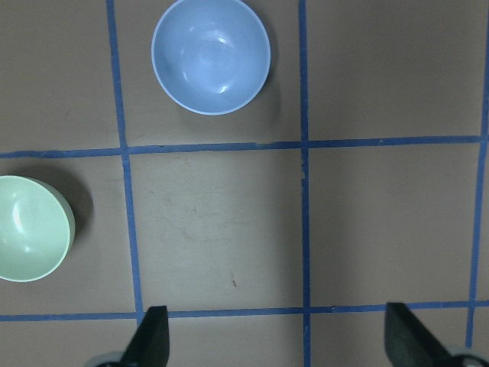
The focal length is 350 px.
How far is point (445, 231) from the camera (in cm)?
49.6
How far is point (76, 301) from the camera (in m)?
0.513
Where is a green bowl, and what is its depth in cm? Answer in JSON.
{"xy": [30, 227], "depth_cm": 48.8}
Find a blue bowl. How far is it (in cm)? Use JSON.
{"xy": [212, 56], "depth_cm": 44.5}
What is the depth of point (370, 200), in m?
0.489
